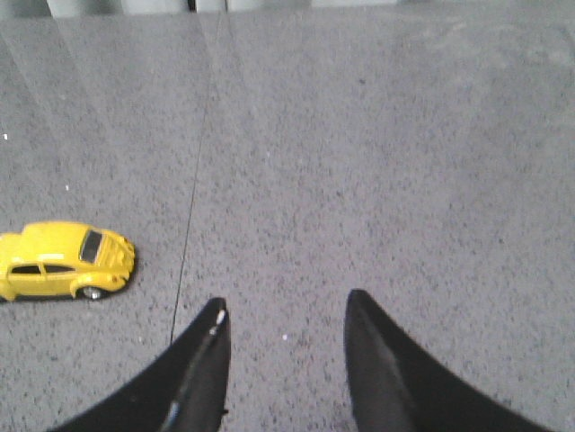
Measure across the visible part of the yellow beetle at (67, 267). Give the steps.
Actual size ≈ 5.0 cm
Edges: (66, 221), (68, 295)
Size in the image = √((68 - 66)² + (295 - 221)²) = 74 px
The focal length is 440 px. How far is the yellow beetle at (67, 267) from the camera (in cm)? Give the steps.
Distance from the camera = focal length · actual size / size in the image = 440 · 5.0 / 74 = 29.7 cm
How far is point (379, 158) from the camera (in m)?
0.401
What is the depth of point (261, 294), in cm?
30.7
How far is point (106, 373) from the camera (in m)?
0.272
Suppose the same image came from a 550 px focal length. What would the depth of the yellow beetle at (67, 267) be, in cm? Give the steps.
Distance from the camera = focal length · actual size / size in the image = 550 · 5.0 / 74 = 37.2 cm
